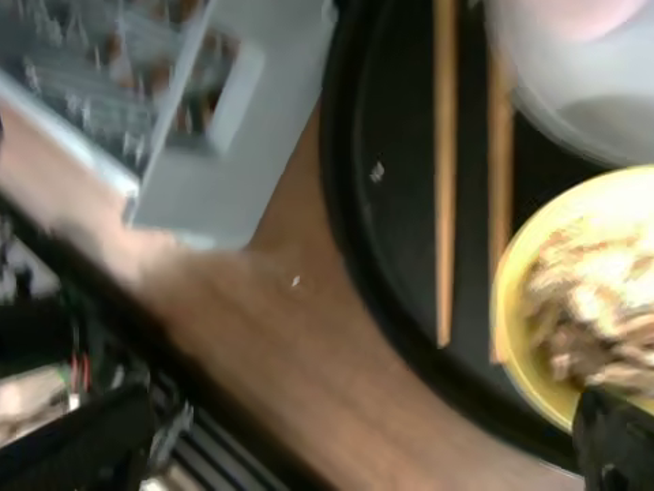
what's the side-to-side gap from the fingers to the yellow bowl near [517, 340]
I need it in cm. No need to be exact. Don't guess: give 'unknown' if it isn't shown. Answer: right: 7
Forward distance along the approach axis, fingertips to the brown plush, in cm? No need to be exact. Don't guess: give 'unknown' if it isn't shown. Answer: unknown
